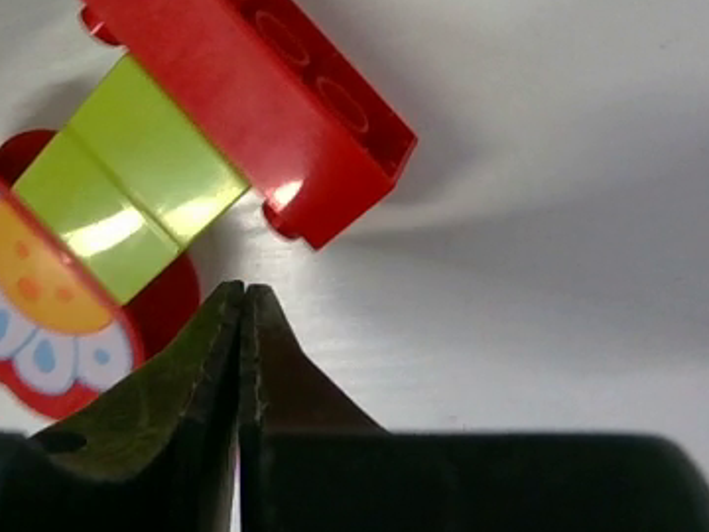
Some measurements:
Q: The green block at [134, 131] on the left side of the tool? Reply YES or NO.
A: YES.
